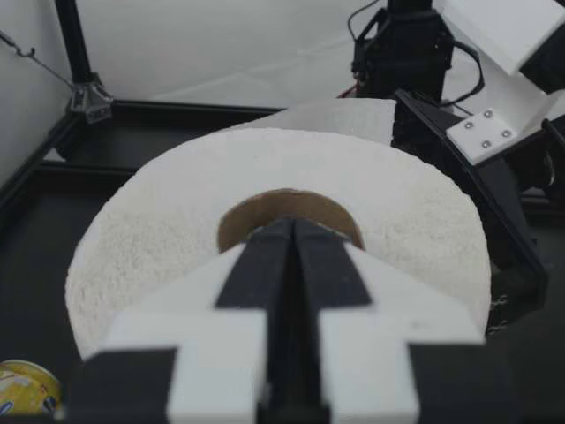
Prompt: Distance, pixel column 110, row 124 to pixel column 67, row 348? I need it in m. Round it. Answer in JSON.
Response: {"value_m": 0.33}

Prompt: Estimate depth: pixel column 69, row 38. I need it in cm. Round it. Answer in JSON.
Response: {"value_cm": 63}

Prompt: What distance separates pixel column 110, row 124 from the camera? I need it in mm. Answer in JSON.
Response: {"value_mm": 673}

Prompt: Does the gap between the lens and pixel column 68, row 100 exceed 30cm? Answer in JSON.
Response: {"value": true}

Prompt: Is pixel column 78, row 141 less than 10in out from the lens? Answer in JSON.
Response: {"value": false}

